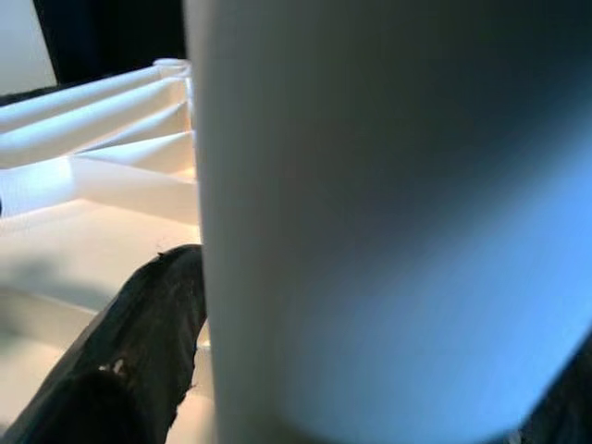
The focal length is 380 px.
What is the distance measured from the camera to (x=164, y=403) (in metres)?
0.062

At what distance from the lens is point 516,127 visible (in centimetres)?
4.0

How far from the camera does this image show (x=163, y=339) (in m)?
0.064

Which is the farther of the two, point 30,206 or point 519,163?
point 30,206

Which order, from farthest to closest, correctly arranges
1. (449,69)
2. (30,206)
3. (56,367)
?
(30,206)
(56,367)
(449,69)

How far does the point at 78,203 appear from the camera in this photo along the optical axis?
0.222 meters

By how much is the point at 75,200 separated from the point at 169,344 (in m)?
0.200

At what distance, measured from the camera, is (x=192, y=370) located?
0.232 feet

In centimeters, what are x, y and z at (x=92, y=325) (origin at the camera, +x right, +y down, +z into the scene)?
(-3.5, 1.8, 6.3)

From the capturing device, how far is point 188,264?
0.247 feet

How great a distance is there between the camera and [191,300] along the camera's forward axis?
73mm

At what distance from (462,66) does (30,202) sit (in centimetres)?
25.1

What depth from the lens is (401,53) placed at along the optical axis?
3.7 centimetres

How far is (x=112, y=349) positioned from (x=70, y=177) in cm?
21.8

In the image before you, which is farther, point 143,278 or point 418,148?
point 143,278

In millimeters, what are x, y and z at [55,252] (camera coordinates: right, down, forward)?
(-120, 17, 183)

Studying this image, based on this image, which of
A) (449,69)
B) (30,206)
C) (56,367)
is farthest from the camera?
(30,206)

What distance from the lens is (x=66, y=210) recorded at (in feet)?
0.706

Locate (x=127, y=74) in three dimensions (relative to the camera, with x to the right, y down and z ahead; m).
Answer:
(-0.190, -0.159, 0.408)

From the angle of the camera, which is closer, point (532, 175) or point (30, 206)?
point (532, 175)

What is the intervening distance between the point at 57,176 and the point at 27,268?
0.087 meters
